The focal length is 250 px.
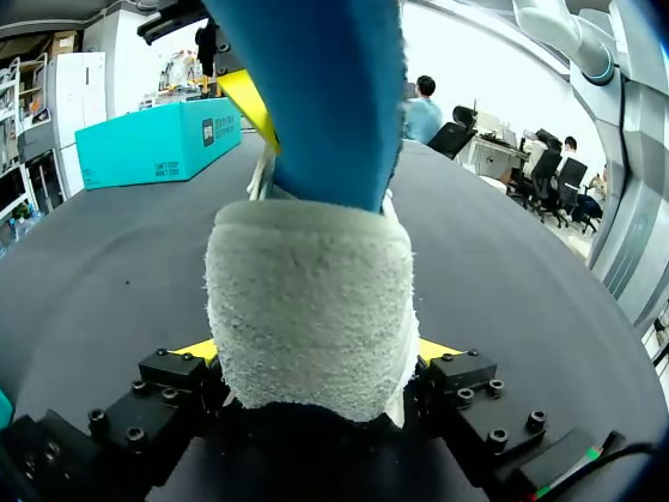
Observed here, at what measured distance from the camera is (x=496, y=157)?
2.666m

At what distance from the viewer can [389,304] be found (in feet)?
0.176

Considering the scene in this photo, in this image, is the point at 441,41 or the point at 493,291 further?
the point at 441,41

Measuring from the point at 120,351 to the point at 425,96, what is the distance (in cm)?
257.7

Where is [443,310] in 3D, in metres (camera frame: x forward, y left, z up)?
(0.181, -0.085, -0.047)

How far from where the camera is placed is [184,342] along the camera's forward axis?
13.4 centimetres

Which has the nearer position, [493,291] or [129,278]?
[129,278]

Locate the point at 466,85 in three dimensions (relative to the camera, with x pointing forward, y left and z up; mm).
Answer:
(2549, -1836, 2207)

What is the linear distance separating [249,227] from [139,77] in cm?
398.9

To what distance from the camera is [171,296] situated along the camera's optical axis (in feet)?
0.534

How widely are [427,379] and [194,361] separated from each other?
0.072 metres

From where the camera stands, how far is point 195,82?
2.327m

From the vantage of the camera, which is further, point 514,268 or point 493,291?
point 514,268

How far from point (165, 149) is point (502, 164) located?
3.637 meters

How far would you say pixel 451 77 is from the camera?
8.187ft

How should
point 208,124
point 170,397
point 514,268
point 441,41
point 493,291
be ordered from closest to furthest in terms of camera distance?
point 170,397, point 493,291, point 514,268, point 208,124, point 441,41

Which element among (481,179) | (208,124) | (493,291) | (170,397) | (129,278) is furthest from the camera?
(481,179)

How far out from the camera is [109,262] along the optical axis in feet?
0.586

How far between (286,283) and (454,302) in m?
0.180

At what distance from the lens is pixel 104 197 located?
1.012 ft

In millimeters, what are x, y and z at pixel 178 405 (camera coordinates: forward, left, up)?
(48, 40, -42)

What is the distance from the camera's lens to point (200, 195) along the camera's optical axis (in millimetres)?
320

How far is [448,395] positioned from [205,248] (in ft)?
0.745
